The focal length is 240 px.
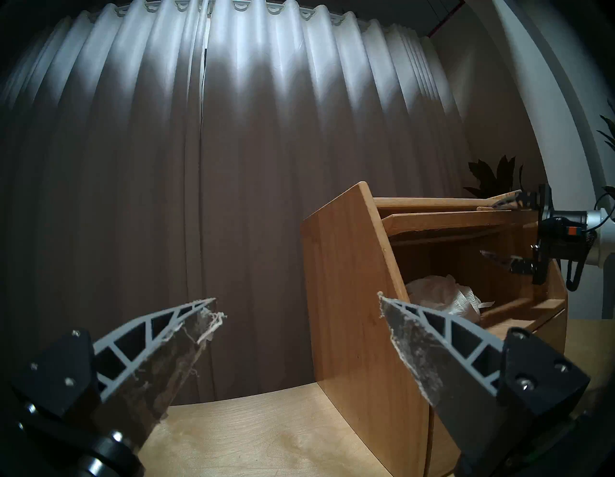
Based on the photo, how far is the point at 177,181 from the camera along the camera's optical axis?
1.003 metres

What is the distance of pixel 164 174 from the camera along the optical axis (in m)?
0.997

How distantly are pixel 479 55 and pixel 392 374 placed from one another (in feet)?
7.739

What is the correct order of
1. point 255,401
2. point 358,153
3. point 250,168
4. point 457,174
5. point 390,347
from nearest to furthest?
point 390,347
point 255,401
point 250,168
point 358,153
point 457,174

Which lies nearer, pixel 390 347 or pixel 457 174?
pixel 390 347

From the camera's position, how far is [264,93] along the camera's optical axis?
122.9cm

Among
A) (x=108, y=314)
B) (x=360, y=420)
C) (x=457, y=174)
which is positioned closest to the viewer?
(x=360, y=420)

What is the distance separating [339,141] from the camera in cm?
133.6

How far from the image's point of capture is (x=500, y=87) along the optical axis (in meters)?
1.347

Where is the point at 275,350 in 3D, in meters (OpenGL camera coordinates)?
(-0.131, -0.510, -1.029)

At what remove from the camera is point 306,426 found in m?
0.369

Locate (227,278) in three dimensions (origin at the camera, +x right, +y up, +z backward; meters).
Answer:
(-0.341, -0.183, -1.018)

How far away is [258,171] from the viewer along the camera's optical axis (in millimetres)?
1153

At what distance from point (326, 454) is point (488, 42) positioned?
2.511 m

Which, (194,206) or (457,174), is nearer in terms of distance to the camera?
(194,206)

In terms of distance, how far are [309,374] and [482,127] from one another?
204.2 centimetres

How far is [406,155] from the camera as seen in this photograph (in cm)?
142.7

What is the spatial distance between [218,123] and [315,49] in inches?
36.59

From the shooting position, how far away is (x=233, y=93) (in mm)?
1179

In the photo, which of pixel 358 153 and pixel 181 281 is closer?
pixel 181 281

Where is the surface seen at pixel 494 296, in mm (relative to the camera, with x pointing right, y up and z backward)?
(439, -137, -481)

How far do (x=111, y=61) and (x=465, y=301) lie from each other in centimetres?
180.1

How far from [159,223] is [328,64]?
1389 millimetres
